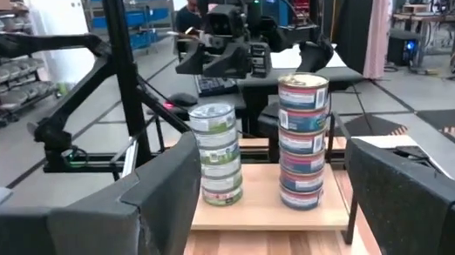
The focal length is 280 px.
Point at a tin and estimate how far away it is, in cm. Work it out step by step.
Position in the image: (297, 121)
Opposite edges: (279, 120), (325, 121)
Span in pixels = sqrt((325 - 279)**2 + (121 - 120)**2) = 46 px
True span ~ 7.7 cm
Distance from the camera = focal length * true span / span in pixels = 280 * 7.7 / 46 = 46.9 cm
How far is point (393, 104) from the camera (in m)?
3.524
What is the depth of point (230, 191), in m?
0.546
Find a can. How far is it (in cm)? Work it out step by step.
Position in the image: (302, 86)
Opposite edges: (278, 91), (327, 91)
Span in pixels = 327 - 278 = 49 px
True span ~ 7.8 cm
Distance from the camera = focal length * true span / span in pixels = 280 * 7.8 / 49 = 44.6 cm
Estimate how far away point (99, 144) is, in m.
2.827
